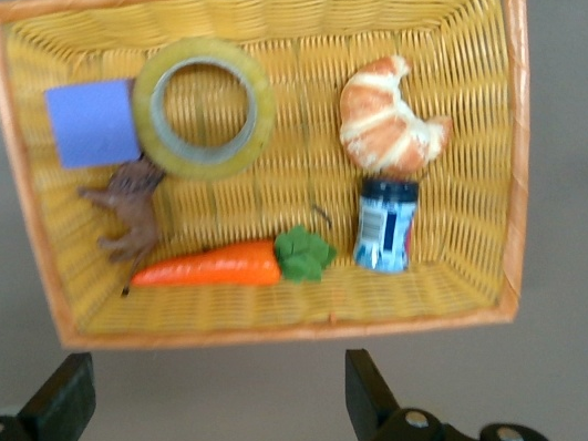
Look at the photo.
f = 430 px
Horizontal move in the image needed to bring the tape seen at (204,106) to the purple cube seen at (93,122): left.
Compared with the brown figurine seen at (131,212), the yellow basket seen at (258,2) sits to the right in the photo.
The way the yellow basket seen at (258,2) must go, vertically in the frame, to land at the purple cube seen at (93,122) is down.
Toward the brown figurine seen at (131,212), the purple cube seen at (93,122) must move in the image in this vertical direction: down.
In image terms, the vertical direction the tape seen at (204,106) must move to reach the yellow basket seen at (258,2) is up.
